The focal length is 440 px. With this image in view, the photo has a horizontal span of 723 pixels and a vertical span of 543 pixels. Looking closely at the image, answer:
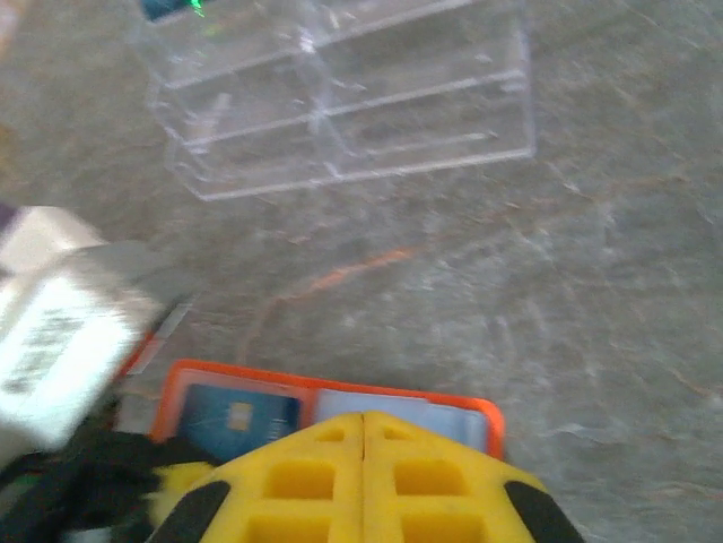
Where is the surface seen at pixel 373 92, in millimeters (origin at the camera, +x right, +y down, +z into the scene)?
(4, -92, 230)

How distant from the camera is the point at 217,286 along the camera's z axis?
0.807 feet

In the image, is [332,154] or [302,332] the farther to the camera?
[332,154]

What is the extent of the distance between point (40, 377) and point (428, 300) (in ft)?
0.451

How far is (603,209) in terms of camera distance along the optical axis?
17.5 cm

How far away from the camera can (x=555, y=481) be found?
0.149 m

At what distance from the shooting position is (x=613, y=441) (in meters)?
0.146

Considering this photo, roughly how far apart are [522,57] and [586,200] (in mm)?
87

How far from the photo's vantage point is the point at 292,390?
189mm

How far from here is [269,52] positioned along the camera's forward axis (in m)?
0.232

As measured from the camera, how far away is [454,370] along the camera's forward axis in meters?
0.176

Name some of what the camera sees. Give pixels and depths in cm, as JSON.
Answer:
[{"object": "dark-blue card", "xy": [232, 417], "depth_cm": 19.1}]

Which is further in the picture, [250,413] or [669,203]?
[250,413]

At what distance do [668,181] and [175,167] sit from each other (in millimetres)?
285

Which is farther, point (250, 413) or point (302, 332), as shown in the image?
point (302, 332)

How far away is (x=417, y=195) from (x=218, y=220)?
0.412 ft

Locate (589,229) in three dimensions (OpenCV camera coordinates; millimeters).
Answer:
(89, -15, 175)

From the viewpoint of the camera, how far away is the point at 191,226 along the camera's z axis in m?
0.274
